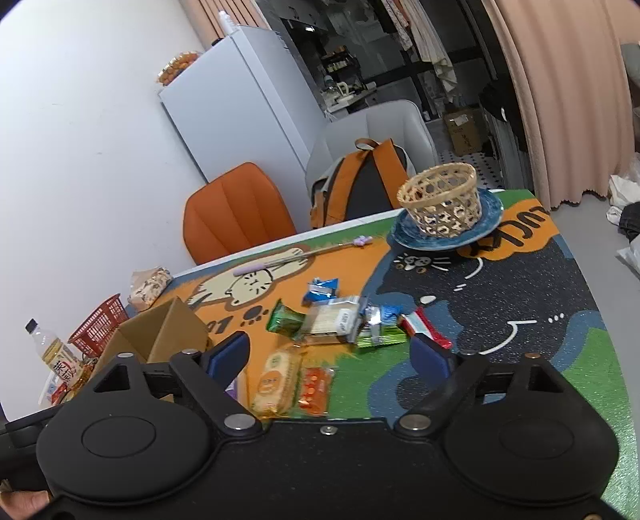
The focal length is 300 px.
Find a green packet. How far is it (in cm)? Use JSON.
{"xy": [285, 322], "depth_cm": 35.6}
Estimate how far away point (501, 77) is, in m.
1.215
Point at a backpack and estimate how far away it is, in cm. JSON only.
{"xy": [359, 187], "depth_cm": 80.6}
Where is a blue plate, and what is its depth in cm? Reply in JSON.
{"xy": [405, 232], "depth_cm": 40.7}
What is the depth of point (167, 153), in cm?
116.3
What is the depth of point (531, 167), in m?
1.299
